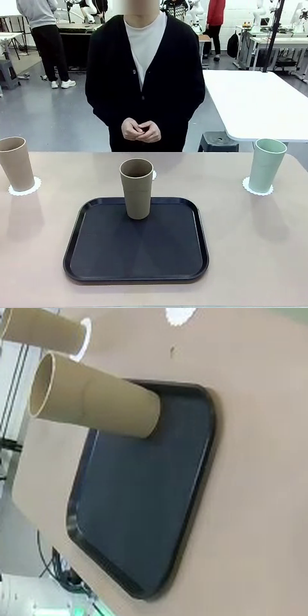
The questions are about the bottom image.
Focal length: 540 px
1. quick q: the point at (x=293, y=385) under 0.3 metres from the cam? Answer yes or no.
No
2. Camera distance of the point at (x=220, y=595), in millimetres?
Approx. 532 millimetres
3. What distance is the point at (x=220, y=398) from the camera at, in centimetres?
Approx. 61.2 centimetres
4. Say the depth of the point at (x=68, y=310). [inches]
Approx. 46.4 inches
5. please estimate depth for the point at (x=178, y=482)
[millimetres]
Approx. 640 millimetres
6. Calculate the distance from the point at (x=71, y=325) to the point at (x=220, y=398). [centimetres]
Approx. 52.2 centimetres
